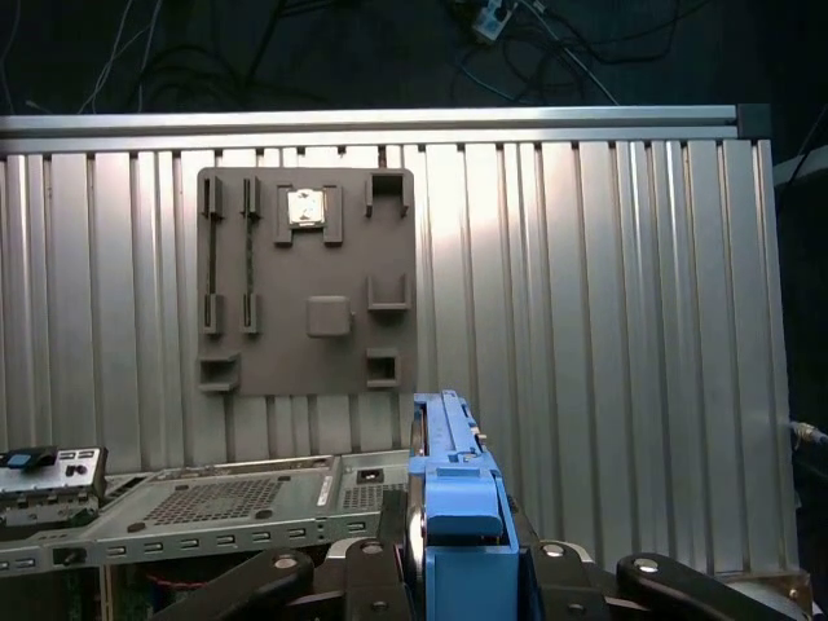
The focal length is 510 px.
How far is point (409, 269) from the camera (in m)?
0.497
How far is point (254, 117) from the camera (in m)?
0.496
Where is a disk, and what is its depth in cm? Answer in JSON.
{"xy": [450, 497], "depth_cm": 11.6}
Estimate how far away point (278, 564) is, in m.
0.101
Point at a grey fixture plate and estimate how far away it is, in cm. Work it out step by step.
Location: (304, 280)
Opposite edges: (307, 168), (307, 395)
Size in pixels = 395 − 168 = 227 px
Physical size ≈ 21.7 cm
Distance from the camera = focal length × physical size ÷ size in pixels = 510 × 21.7 ÷ 227 = 48.8 cm
